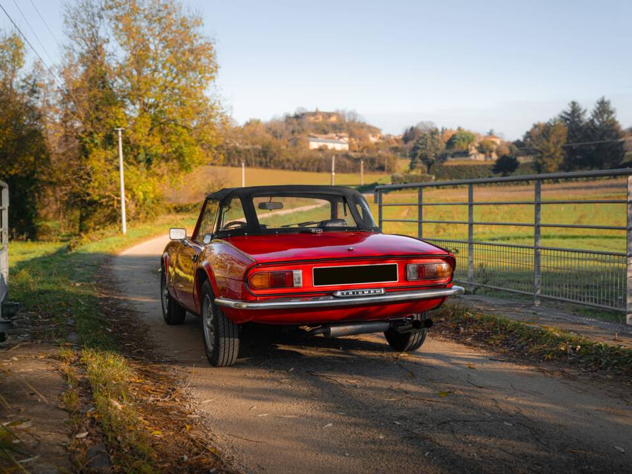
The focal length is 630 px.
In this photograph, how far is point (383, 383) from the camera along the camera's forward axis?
493cm

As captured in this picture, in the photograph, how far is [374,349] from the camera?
6148 mm

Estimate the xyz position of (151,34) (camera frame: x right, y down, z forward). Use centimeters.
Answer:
(-939, -1157, 3616)

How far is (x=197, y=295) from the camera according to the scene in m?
5.94

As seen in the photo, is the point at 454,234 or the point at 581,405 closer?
the point at 581,405

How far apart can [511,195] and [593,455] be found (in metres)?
32.6

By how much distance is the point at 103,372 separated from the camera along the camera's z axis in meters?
4.80

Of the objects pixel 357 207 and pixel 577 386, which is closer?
pixel 577 386

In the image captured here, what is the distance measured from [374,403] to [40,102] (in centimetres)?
4101

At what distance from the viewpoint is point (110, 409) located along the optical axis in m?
4.00

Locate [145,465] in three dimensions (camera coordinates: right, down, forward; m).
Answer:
(-0.87, 1.16, 3.21)

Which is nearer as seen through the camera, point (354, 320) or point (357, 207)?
point (354, 320)

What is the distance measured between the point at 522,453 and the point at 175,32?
3682 cm

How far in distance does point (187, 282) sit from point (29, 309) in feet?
9.48

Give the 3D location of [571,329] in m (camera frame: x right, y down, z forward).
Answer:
(2.66, 0.96, 6.57)

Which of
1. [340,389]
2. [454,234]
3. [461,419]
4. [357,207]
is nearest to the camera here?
[461,419]

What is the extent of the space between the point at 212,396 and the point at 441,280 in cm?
212

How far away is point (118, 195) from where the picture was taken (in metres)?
36.3

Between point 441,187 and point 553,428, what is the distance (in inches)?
252

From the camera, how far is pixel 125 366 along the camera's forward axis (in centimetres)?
522

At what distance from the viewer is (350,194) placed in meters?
6.34

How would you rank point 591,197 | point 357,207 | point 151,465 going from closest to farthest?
point 151,465 → point 357,207 → point 591,197

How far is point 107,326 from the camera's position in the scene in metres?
7.36
